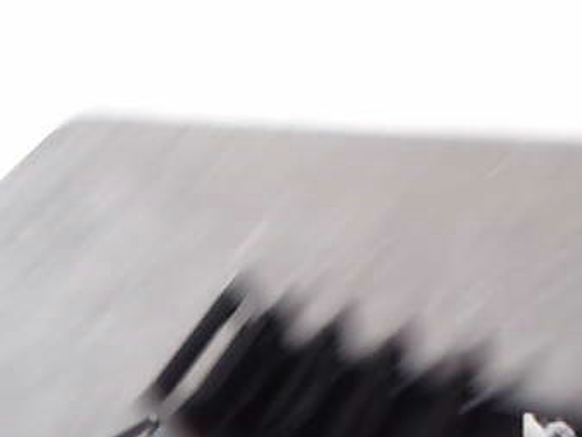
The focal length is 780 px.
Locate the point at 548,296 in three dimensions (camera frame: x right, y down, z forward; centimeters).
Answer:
(20.3, 6.1, 59.8)

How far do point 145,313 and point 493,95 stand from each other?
40.0 centimetres

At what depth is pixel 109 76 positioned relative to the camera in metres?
1.049

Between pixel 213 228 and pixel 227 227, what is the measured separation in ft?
0.051

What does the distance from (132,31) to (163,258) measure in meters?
0.317

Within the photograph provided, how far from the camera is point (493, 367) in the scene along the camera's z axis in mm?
568

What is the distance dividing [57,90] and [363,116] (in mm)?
473

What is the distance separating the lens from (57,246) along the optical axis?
34.68 inches

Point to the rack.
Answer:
(430, 427)

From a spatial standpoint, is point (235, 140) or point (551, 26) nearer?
point (551, 26)

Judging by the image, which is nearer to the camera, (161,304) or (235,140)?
(161,304)

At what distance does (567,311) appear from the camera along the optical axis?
58.1cm

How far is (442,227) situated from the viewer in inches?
27.40

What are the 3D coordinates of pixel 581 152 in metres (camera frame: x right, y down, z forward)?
(0.264, -0.060, 0.697)

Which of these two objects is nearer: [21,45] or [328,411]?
[328,411]

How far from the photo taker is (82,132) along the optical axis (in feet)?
3.457

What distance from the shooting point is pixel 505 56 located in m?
0.734

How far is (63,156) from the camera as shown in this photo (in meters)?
1.024
